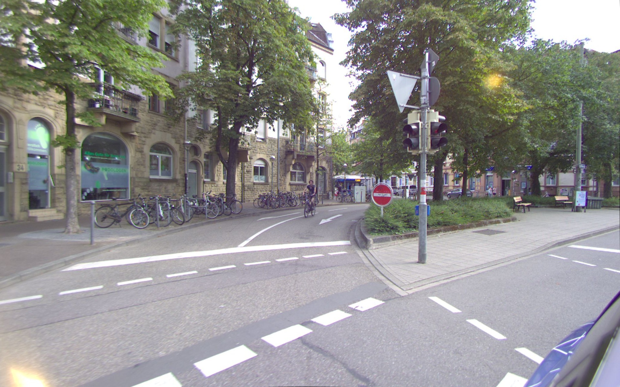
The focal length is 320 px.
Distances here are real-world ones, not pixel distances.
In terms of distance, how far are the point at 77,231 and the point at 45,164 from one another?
5096 millimetres

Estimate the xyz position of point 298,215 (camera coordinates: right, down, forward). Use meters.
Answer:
(-0.35, 1.23, 15.74)

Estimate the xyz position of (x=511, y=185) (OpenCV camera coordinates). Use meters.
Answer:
(27.69, -0.57, 43.26)

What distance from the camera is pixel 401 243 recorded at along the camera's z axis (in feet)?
27.7

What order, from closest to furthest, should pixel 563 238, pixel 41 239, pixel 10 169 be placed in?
pixel 41 239, pixel 563 238, pixel 10 169

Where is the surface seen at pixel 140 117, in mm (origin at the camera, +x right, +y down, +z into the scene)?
(-8823, -3708, 17094)

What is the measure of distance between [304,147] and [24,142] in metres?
21.9

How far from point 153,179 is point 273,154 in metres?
12.7

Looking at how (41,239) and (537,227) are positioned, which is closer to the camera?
(41,239)

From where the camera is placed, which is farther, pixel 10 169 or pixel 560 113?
pixel 560 113

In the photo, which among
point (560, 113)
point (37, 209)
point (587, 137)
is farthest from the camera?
point (587, 137)

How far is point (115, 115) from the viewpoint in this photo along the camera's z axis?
1469 cm

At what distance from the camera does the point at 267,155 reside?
28.4 meters

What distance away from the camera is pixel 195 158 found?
70.1 ft

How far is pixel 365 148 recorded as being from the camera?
35685mm

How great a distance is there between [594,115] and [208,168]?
26287 mm

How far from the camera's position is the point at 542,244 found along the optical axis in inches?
334

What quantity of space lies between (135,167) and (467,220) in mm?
15750

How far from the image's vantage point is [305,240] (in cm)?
869

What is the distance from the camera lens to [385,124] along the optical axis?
53.5 feet

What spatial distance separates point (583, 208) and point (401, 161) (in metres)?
13.9

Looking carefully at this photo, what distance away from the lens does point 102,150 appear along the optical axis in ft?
56.7

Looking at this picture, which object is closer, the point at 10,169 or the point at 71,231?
the point at 71,231
